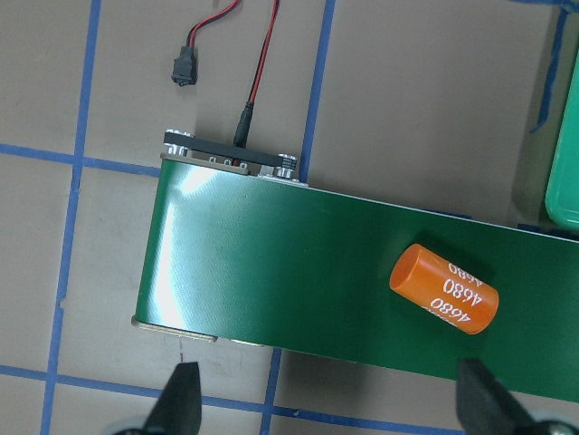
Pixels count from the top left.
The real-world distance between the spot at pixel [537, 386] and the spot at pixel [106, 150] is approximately 485mm.
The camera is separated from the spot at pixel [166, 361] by 458mm.
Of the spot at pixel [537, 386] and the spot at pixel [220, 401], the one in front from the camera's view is the spot at pixel [537, 386].
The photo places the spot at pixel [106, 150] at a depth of 444mm.
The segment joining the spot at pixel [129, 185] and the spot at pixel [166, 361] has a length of 194mm.
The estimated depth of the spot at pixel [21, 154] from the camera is 443mm.
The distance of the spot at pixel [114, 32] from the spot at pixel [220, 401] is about 409mm.
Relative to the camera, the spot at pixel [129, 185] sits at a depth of 446mm.
